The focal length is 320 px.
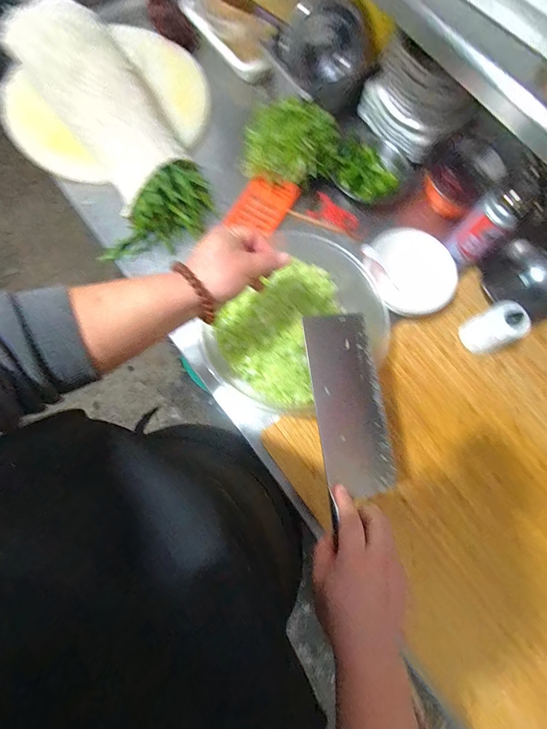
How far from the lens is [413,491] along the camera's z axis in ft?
1.753

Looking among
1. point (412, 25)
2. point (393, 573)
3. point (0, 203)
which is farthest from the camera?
point (0, 203)

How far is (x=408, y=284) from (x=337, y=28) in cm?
52.7

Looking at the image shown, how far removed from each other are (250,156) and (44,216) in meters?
1.642

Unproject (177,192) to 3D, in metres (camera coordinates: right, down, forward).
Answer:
(-0.177, -0.318, 0.594)

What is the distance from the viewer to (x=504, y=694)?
47.2cm

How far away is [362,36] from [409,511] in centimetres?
89.0

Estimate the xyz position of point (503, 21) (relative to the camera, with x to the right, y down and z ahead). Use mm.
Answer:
(294, -440, 412)

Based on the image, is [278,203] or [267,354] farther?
[278,203]

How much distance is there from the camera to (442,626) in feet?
1.577

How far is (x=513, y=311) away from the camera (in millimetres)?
507

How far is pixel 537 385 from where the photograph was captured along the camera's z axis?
587 mm

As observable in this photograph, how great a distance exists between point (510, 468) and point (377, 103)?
2.412 feet

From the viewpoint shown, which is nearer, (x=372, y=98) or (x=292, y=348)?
(x=292, y=348)

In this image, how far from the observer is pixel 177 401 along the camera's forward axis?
1397 mm

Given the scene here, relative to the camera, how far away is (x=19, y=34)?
0.658 metres

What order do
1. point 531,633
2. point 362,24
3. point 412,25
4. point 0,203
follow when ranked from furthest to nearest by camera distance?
1. point 0,203
2. point 362,24
3. point 412,25
4. point 531,633

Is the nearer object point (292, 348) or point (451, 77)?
point (292, 348)

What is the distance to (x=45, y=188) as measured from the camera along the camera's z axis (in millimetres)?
1646

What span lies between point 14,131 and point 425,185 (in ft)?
2.791

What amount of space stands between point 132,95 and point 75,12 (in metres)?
0.246

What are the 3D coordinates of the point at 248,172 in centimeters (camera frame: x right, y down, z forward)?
(-5.0, -38.1, 63.9)

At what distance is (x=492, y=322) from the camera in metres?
0.532
